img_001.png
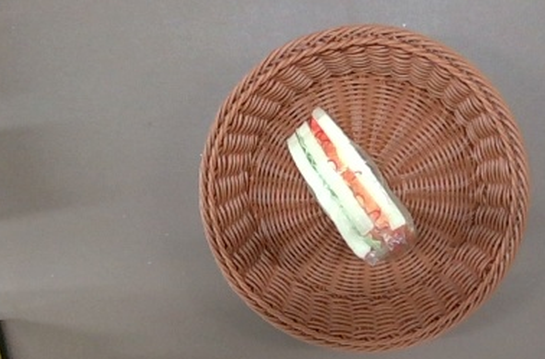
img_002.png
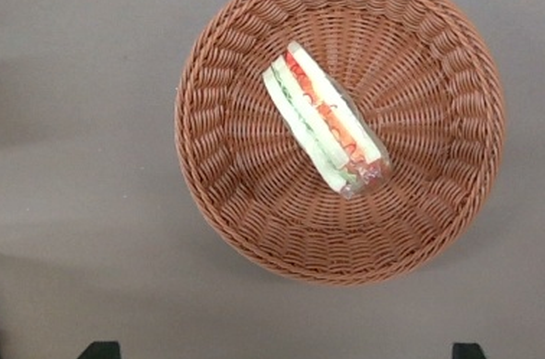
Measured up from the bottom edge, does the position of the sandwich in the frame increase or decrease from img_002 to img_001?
Decrease.

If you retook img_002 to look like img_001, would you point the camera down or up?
Up.

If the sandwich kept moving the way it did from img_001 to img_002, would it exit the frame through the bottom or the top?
The top.

